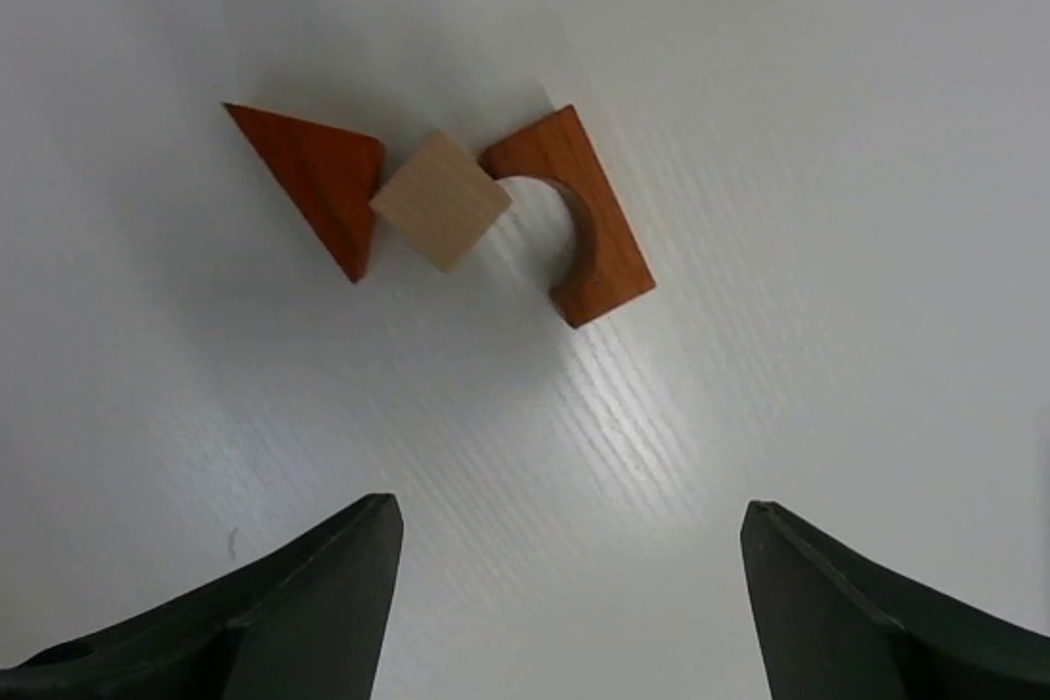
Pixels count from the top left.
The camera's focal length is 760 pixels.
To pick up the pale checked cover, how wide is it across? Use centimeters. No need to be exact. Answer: I can't answer that: there isn't a pale checked cover in the photo.
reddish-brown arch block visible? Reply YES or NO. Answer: YES
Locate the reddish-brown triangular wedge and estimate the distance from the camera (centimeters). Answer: (316,178), 21 centimetres
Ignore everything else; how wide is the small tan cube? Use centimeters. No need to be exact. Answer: 3 centimetres
